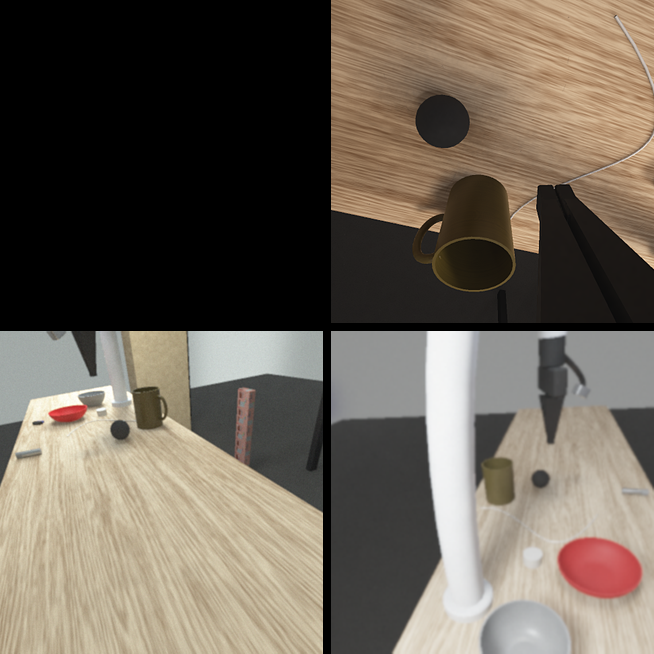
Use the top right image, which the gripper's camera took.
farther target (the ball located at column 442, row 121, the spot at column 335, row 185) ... the spot at column 335, row 185
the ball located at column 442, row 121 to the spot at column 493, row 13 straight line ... 4.6 inches
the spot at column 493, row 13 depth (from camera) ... 8.8 inches
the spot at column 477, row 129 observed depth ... 11.1 inches
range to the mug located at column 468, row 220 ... 9.3 inches
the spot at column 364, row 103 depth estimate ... 10.5 inches
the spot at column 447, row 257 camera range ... 10.7 inches
